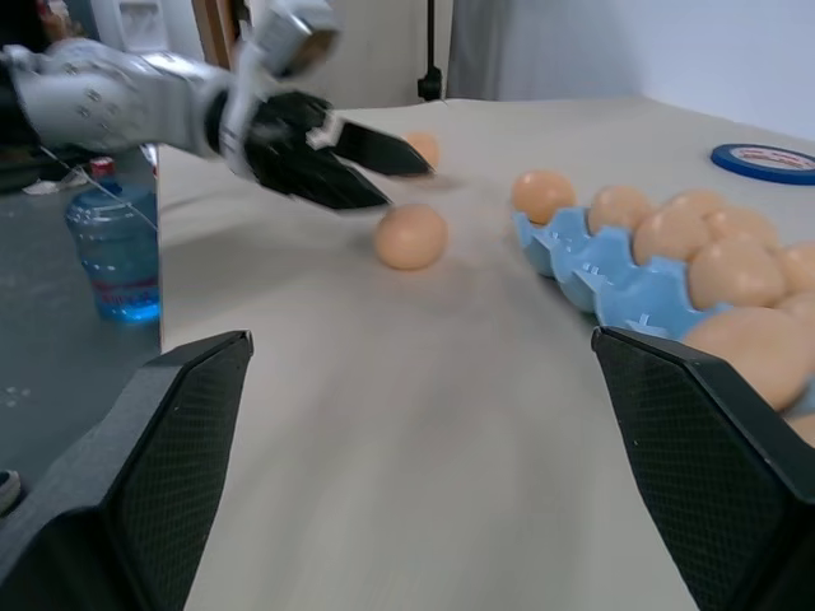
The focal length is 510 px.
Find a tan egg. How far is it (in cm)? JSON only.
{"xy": [618, 206], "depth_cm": 31.3}
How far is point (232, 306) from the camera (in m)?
0.284
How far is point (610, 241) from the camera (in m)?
0.291
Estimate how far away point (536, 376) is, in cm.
23.8
